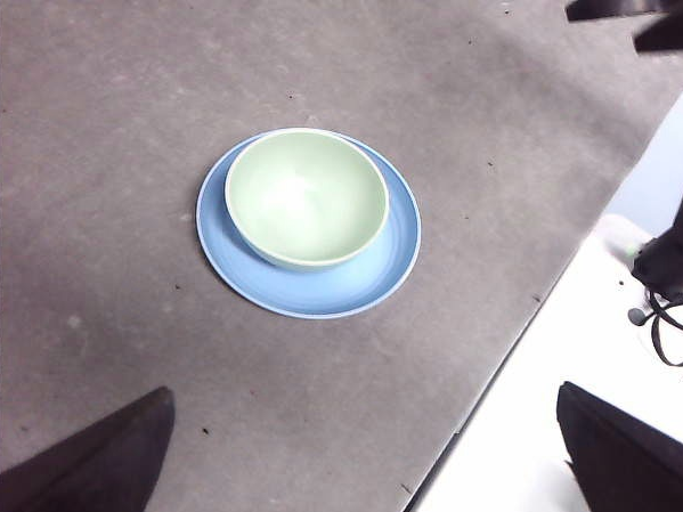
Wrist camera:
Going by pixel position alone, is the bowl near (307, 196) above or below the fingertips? above
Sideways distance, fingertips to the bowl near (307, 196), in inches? 2.3 in to the left
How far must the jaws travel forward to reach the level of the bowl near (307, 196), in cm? 38.0 cm
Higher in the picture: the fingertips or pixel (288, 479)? the fingertips
